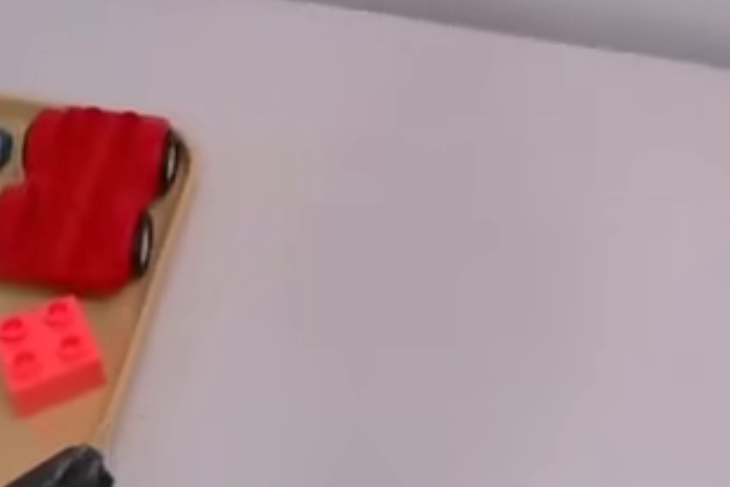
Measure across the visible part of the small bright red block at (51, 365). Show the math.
Real size ≈ 3.7 cm
Edges: (30, 309), (64, 401)
Apparent size = sqrt((64 - 30)^2 + (401 - 309)^2) = 98 px
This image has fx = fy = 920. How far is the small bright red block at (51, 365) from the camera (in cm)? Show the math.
Depth = focal length * real size / apparent size = 920 * 3.7 / 98 = 34.7 cm
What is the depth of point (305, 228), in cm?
41.6
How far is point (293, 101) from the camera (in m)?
0.47
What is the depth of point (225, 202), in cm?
41.9
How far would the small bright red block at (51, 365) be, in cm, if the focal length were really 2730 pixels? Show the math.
Depth = focal length * real size / apparent size = 2730 * 3.7 / 98 = 103.1 cm
